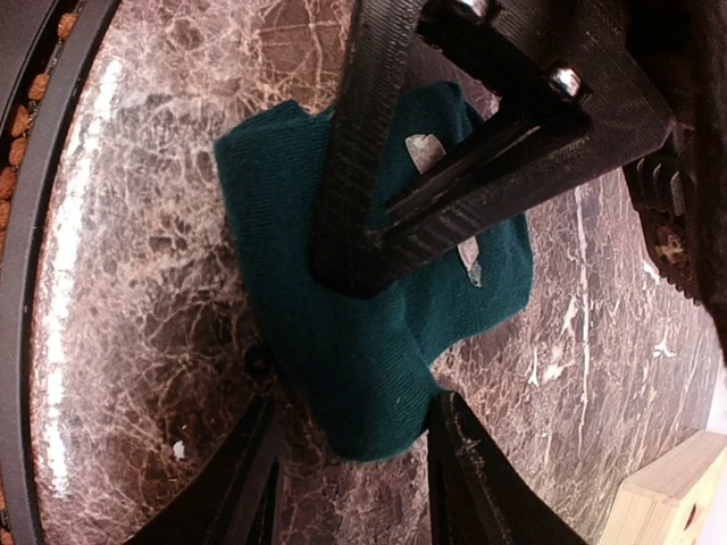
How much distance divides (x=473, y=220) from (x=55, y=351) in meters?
0.102

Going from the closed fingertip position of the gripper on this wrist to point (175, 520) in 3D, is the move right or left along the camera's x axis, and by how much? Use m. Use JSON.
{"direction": "left", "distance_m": 0.024}

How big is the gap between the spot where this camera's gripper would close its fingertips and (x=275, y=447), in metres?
0.019

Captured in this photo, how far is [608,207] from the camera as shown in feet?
0.606

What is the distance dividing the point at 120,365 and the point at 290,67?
0.094 metres

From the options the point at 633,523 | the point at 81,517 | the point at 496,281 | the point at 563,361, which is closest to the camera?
the point at 81,517

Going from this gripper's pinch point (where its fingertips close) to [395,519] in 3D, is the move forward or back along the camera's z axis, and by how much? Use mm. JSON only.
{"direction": "forward", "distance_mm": 41}

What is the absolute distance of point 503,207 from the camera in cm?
7.2

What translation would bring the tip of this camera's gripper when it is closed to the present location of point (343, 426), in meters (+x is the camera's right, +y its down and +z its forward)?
(-0.003, 0.007, 0.009)

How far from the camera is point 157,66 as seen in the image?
8.6cm

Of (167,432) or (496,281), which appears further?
(496,281)

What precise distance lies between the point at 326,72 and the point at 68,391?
0.378 feet

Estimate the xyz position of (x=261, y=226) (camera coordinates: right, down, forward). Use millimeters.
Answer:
(-19, -10, 82)

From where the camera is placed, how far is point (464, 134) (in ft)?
0.374

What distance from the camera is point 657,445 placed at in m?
0.252

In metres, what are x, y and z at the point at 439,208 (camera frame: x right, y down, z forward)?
(0.017, -0.013, 0.076)

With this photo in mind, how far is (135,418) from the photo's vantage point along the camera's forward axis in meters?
0.085

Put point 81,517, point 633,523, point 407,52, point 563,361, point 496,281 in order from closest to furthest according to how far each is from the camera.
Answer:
point 407,52 → point 81,517 → point 496,281 → point 563,361 → point 633,523

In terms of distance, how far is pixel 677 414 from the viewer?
0.911 ft

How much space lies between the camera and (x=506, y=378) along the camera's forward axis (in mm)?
144

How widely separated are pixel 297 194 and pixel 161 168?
1.53 inches

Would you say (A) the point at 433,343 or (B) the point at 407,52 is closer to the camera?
(B) the point at 407,52

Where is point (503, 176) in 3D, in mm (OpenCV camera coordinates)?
(29, -19, 69)

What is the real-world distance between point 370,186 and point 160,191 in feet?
0.178

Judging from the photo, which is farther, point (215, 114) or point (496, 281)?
point (496, 281)

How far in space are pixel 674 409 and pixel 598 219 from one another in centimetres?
25.5

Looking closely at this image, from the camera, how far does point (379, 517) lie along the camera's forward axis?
0.118 m
